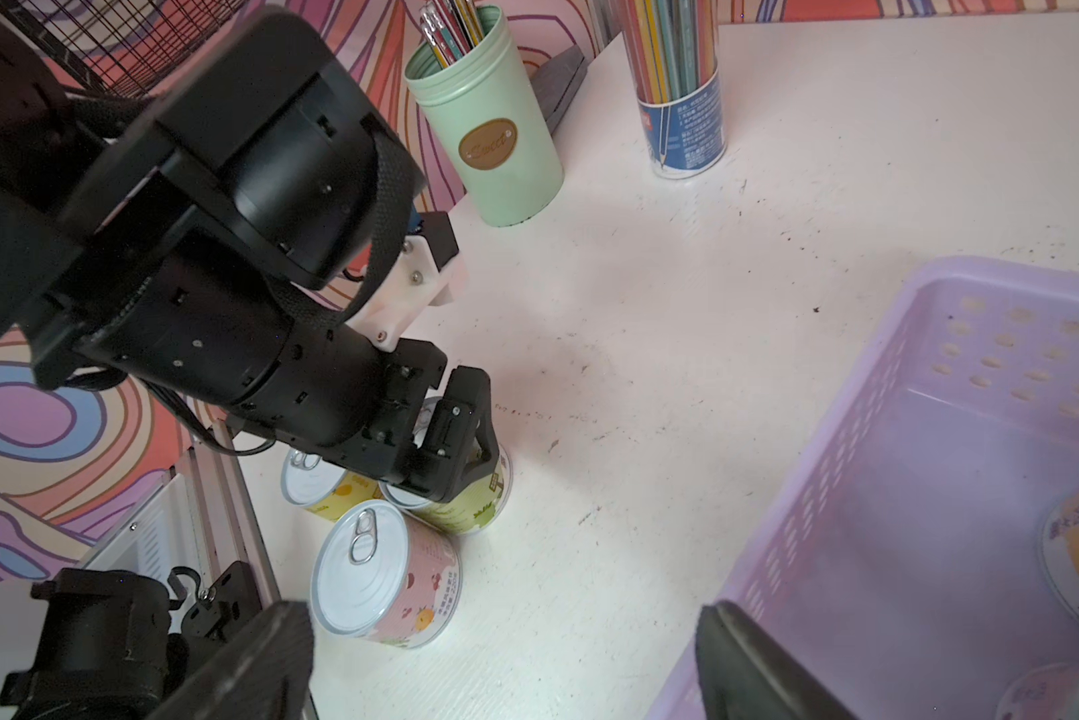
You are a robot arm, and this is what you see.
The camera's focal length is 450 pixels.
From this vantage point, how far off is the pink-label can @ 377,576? 268 millimetres.
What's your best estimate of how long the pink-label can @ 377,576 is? 95 millimetres.
